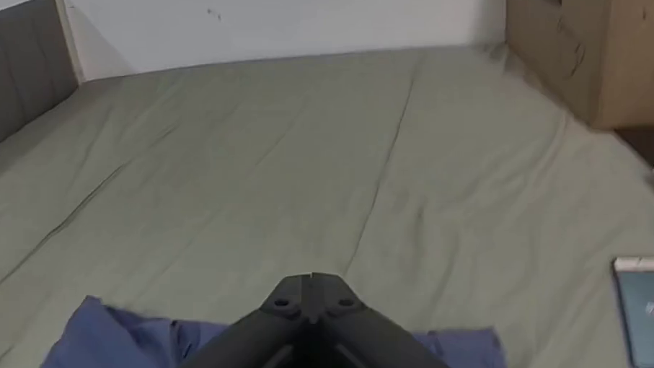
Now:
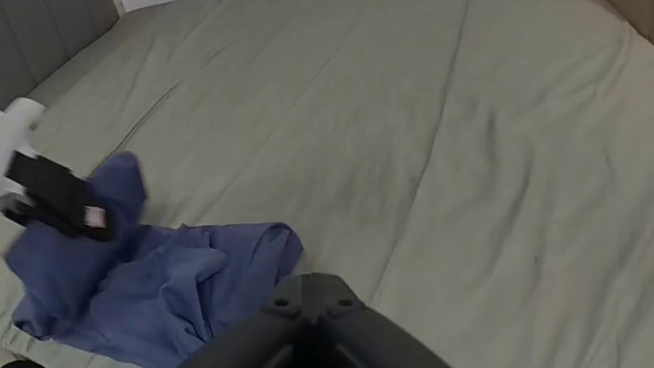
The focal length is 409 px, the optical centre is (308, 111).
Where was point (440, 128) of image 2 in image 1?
[371, 218]
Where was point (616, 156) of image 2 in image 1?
[541, 242]
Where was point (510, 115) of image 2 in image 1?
[440, 205]
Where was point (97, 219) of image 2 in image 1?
moved
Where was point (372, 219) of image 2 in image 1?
hidden
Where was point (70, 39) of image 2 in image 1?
[28, 103]
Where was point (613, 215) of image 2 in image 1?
[535, 299]
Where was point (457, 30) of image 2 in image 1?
[397, 120]
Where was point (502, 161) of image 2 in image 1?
[427, 250]
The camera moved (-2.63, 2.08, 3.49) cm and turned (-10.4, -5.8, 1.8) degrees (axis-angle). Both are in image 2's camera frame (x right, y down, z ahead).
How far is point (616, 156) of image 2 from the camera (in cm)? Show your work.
In image 1: (541, 242)
Lens distortion: too large to triangulate
Depth ≈ 39.8 cm
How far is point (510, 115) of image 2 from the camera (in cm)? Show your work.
In image 1: (440, 205)
Lens distortion: too large to triangulate
Depth ≈ 49.8 cm
